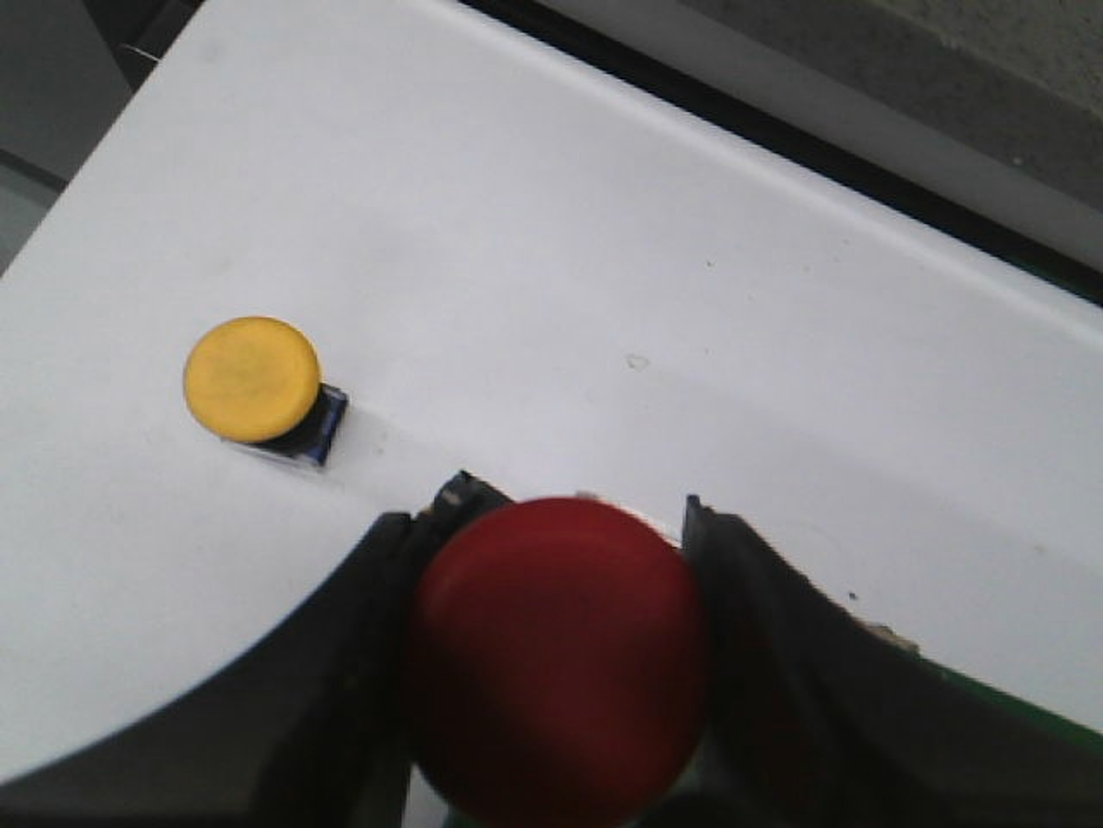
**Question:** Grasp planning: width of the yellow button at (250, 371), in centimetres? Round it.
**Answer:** Roughly 4 cm.

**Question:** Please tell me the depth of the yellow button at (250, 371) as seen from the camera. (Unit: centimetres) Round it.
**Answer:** It's 25 cm away.

